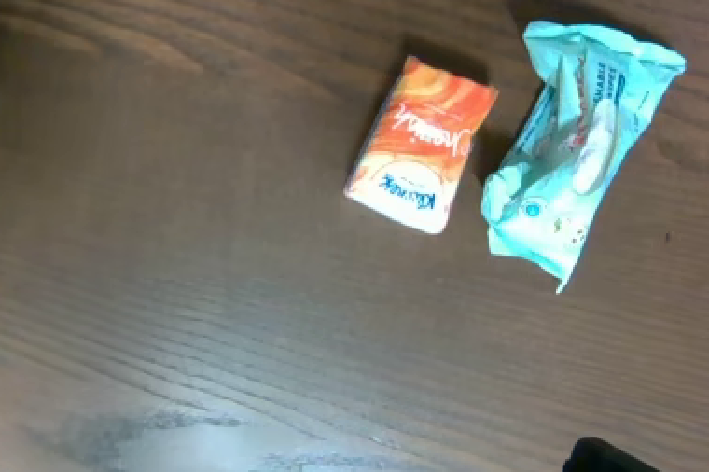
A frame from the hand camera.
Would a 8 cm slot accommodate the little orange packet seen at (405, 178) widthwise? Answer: yes
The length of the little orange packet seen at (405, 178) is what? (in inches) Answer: 2.9 in
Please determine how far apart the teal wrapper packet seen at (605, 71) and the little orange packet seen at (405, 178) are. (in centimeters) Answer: 10.0 cm
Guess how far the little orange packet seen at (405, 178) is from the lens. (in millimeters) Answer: 286 mm
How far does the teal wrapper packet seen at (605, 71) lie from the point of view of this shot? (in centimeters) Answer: 27.1 cm
